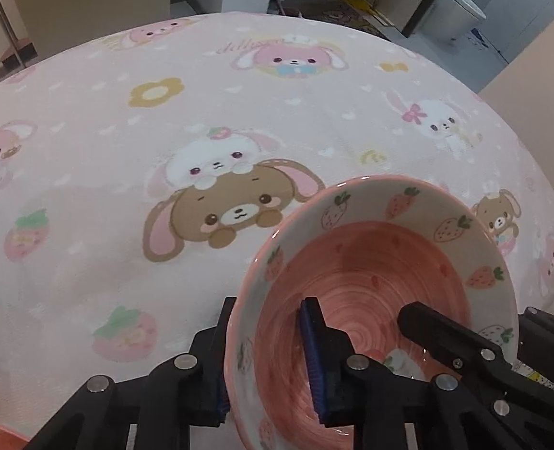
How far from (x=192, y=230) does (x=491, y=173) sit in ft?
0.80

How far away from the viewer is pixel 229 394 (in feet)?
0.22

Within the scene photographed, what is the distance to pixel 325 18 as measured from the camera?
4.534 ft

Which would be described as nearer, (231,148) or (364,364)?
(364,364)

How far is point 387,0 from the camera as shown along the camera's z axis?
57.73 inches

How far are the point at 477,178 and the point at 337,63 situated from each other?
14.6 cm

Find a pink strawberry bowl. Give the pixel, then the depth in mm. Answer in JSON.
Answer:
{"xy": [372, 290], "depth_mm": 134}

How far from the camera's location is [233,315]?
0.07 m

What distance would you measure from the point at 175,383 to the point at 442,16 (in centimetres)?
239.7

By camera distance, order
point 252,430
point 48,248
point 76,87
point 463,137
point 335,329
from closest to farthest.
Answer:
point 252,430 < point 335,329 < point 48,248 < point 76,87 < point 463,137

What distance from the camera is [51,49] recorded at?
65.4cm

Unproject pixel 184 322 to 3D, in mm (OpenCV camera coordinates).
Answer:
(-42, 44, 124)

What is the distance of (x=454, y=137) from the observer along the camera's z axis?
0.21 metres

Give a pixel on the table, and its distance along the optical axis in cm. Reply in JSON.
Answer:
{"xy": [223, 108], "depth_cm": 16.6}

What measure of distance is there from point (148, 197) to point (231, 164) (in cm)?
4.7

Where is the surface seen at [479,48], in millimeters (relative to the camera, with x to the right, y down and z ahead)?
(1948, -1699, 1944)

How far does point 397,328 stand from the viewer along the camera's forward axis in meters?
0.13

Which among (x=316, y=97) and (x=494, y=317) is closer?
(x=494, y=317)

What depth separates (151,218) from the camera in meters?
0.14
